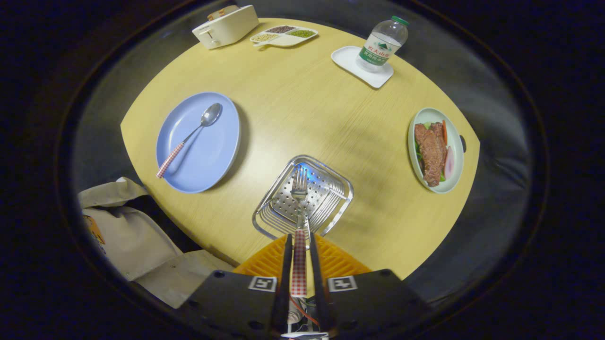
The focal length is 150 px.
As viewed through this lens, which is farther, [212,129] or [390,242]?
[390,242]

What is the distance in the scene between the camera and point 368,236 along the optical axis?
0.278 meters

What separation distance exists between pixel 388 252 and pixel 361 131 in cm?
31.5

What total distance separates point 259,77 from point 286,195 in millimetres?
283

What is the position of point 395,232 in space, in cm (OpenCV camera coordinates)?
(19.7, 14.1, 27.9)

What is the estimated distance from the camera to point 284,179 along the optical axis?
10.22 inches

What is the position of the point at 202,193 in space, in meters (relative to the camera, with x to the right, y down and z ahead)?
(-0.211, 0.041, 0.263)

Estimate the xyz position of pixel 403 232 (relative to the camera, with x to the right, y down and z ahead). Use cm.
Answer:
(22.2, 14.7, 27.9)

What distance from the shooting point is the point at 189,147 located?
0.247 metres

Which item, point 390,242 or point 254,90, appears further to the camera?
point 390,242

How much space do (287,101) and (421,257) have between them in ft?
1.865

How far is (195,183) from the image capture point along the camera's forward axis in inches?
9.64

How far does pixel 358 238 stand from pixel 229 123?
14.03 inches

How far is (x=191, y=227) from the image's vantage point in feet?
0.872

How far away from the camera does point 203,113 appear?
0.787 ft

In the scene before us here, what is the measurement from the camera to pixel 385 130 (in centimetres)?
26.5

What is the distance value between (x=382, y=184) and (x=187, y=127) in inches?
16.61

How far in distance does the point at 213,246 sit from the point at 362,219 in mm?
331

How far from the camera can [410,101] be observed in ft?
0.858

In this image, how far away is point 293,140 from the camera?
0.264 meters
